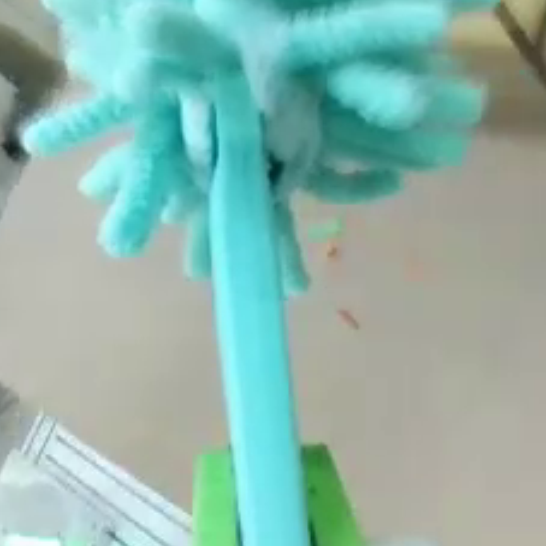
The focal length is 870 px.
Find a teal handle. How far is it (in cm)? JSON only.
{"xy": [241, 224], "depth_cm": 14.5}
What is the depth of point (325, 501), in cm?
14.1
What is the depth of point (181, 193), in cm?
17.2
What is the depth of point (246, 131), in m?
0.152
